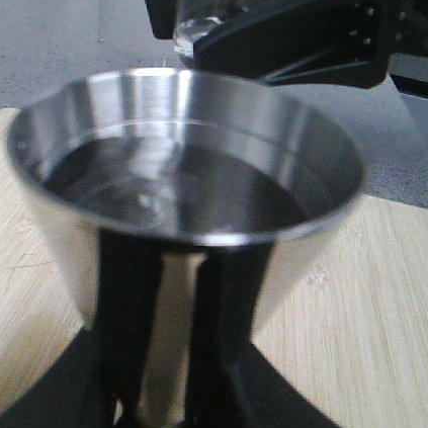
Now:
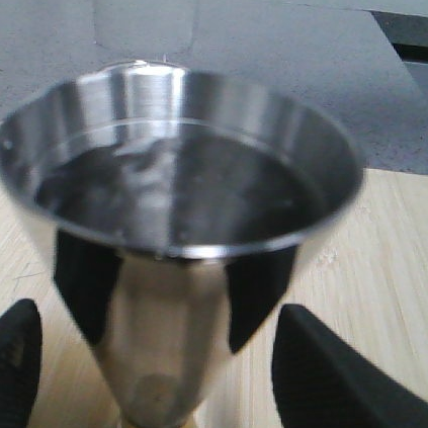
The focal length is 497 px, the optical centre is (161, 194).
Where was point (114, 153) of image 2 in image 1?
moved
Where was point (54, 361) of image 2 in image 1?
[44, 356]
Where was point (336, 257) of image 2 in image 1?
[326, 278]
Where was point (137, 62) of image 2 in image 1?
[142, 63]
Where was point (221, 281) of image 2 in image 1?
moved
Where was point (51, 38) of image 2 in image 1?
[57, 31]
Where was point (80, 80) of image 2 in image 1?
moved
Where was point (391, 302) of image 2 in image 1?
[376, 326]
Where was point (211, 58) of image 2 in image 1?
hidden
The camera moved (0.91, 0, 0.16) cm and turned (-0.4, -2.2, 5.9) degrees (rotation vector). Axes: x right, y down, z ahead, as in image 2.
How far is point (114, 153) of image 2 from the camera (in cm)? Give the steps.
Match in image 1: it moved, so can't triangulate
Estimated depth ≈ 11.6 cm
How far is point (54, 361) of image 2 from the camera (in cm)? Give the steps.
Match in image 1: (44, 356)
Lens distortion: small
Without the rotation = (44, 356) rotated by (0.4, 2.2, -5.9) degrees = (81, 361)
Disparity in x = 81 − 54 = 27 px
Pixels from centre = 81 − 161 = -80 px
Depth = (focal length × move right − pixels from centre × move ahead) / disparity = (497 × 0.91 − (-80) × 0.16) / 27 = (452.27 − (-12.8)) / 27 = 465.07 / 27 = 17.2 cm
